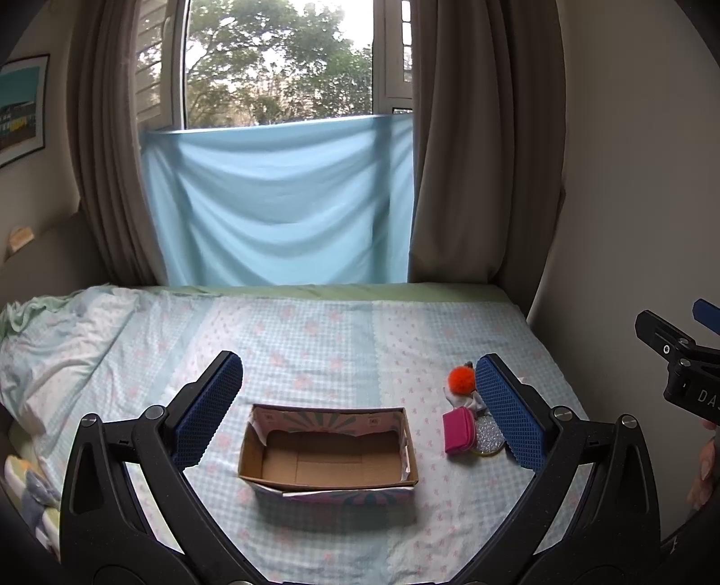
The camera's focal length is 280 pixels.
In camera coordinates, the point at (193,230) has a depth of 45 inches.
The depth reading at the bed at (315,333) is 32 inches.
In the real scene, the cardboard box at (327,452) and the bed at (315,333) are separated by 15 inches, point to point.
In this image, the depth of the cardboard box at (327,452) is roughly 20 inches.
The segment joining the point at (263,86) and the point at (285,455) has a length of 48 inches.
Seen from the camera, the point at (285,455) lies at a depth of 19 inches.
